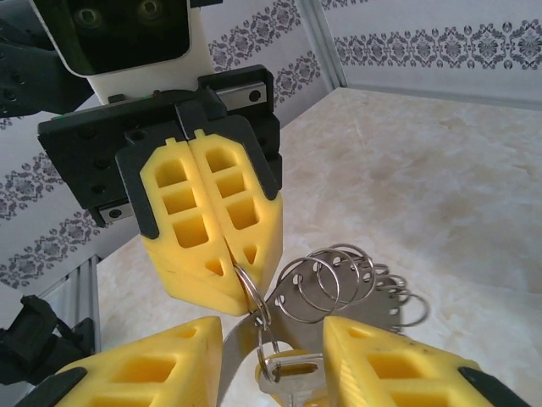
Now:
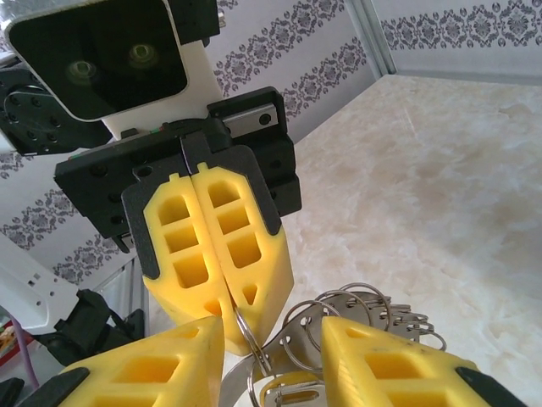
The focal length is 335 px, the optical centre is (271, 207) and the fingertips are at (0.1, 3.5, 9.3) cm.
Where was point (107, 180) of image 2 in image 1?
[96, 143]
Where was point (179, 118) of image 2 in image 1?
[168, 88]
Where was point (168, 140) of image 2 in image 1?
[162, 106]
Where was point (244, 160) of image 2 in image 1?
[241, 129]
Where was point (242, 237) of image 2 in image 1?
[241, 201]
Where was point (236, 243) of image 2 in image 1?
[235, 207]
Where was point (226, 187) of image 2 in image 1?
[223, 154]
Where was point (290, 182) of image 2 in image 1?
[273, 161]
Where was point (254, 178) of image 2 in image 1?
[251, 146]
